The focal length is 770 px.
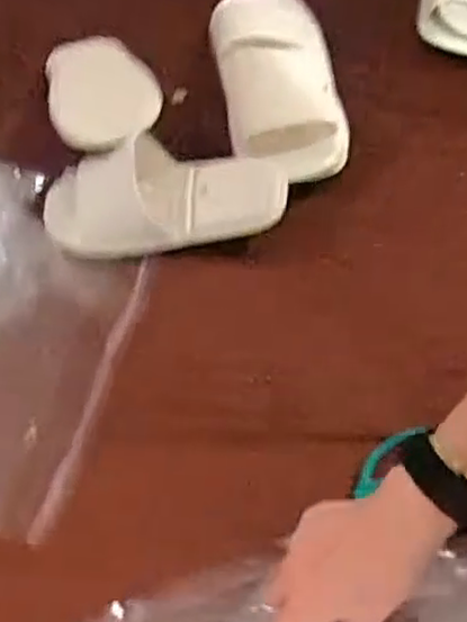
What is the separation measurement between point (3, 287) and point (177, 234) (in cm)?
15.7

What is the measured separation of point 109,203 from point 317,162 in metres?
0.20

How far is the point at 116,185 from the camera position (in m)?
0.74

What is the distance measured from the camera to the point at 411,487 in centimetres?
44.1

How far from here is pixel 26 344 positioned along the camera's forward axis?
0.69 metres

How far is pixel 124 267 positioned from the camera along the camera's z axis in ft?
2.44

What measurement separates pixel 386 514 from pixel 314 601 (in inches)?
2.83

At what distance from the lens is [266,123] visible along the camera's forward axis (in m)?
0.77

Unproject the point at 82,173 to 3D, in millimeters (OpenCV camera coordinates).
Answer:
(-133, -124, 738)

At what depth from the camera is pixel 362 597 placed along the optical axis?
0.45 m

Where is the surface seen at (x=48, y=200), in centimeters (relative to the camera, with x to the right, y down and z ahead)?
(-16.7, -10.1, 75.7)

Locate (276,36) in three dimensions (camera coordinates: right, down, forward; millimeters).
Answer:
(45, -273, 788)

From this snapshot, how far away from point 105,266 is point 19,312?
0.09 meters

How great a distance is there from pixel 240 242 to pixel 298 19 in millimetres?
288

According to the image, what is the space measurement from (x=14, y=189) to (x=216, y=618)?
0.47 metres

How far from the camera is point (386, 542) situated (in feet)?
1.47

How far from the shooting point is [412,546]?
0.43 m

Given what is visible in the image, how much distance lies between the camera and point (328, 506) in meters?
0.48
